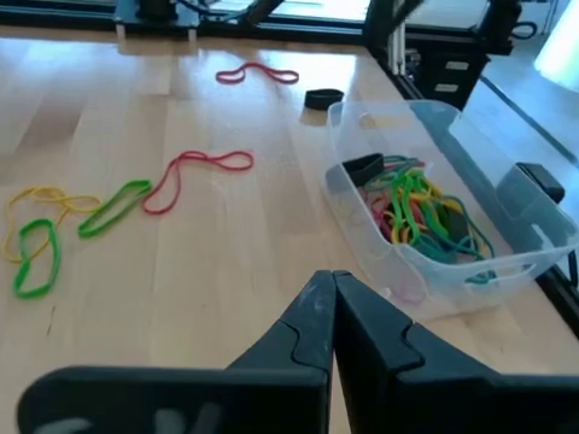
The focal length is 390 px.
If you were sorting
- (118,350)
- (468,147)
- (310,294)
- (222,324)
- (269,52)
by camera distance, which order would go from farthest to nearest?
(269,52) → (468,147) → (222,324) → (118,350) → (310,294)

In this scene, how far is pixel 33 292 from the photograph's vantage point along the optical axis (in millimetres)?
270

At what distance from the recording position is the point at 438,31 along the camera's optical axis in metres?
0.728

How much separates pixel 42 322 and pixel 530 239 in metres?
0.411

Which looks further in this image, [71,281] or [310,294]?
[71,281]

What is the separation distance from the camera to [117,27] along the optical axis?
1.909 ft

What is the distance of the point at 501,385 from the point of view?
1.34 inches

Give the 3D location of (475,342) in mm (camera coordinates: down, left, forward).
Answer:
(95, -140, 293)

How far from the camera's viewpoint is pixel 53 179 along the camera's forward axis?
355mm

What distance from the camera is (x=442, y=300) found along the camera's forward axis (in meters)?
0.295

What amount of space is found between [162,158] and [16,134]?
15.1cm

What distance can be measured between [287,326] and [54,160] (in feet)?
1.260

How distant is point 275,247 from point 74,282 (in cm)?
15.7

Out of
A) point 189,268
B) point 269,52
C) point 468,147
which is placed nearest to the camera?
point 189,268

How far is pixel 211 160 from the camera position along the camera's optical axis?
1.325ft

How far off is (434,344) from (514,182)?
374 mm

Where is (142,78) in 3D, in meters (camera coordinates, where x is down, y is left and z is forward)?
(-0.181, 0.192, 0.509)

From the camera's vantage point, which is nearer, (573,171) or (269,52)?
(269,52)

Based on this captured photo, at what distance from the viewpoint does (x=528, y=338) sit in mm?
303

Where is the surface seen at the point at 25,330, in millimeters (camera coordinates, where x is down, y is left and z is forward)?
(75, 174, 252)

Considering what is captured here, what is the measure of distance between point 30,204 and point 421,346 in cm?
36.2

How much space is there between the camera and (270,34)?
0.653m

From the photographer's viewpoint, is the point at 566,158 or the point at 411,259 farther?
the point at 566,158
